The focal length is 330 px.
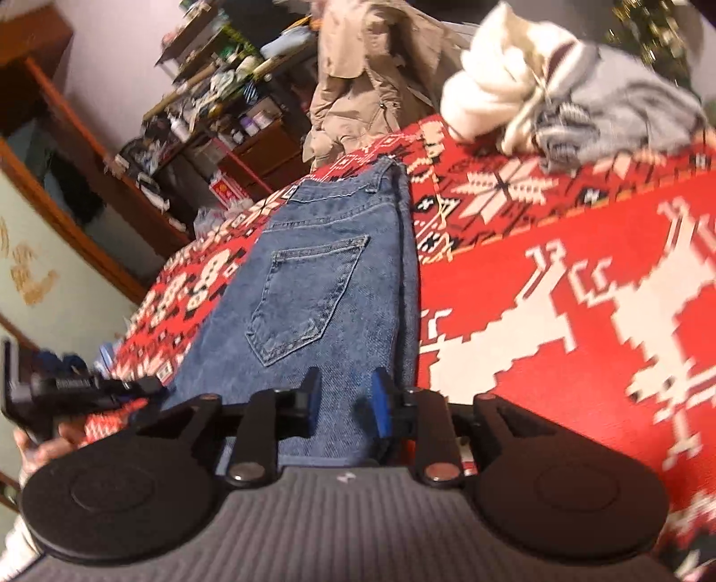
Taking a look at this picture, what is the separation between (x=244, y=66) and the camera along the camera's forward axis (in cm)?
135.0

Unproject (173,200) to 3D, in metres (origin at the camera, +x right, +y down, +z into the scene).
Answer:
(-1.210, -0.655, 2.045)

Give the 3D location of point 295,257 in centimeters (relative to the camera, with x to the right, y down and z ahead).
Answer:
(-5.2, -3.7, 34.1)

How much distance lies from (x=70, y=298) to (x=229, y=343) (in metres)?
1.76

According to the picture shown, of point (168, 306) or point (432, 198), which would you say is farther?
point (168, 306)

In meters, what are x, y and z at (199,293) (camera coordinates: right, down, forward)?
(-0.232, -0.001, 0.492)

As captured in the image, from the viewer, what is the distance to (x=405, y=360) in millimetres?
204

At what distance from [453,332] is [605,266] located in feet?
0.37

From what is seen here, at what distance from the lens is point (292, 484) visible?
50 millimetres

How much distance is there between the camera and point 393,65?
0.63 meters

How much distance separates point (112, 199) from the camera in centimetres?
239.5

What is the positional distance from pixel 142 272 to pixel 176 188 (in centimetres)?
140.8

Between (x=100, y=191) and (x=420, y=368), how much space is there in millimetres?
3305

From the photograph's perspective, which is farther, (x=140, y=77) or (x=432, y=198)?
(x=140, y=77)

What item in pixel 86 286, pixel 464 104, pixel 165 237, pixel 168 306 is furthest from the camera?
pixel 165 237

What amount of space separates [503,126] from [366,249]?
0.602ft

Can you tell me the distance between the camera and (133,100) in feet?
5.68

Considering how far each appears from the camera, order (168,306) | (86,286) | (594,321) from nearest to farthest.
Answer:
(594,321) → (168,306) → (86,286)

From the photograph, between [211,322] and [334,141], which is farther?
[334,141]

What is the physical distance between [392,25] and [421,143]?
507mm

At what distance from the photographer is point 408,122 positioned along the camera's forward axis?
2.408 ft

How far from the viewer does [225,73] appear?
140.8cm

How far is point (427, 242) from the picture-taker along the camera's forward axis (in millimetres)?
275
